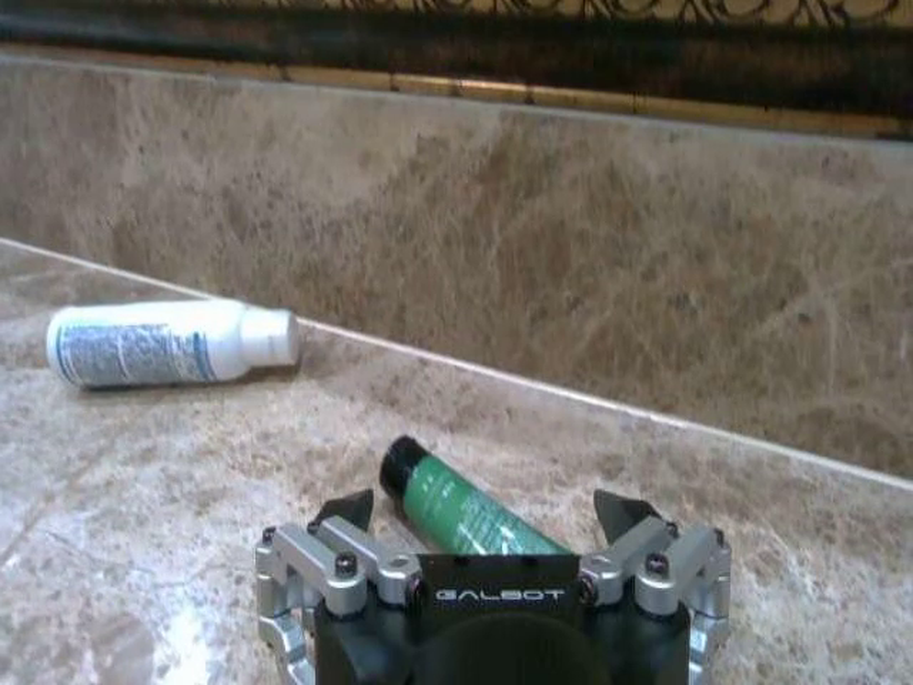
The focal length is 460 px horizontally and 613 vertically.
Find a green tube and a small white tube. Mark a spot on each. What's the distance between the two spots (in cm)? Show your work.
Green tube: at (461, 520), depth ≈ 19.9 cm
Small white tube: at (191, 341), depth ≈ 27.1 cm
Gap across the image ≈ 16.9 cm
Depth gap = 27.1 − 19.9 = 7.2 cm
Distance = √(gap across the image² + depth gap²) = √(16.9² + 7.2²) = 18.4 cm
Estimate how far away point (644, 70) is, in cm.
20.6
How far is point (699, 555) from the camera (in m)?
0.134
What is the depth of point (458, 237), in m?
0.269
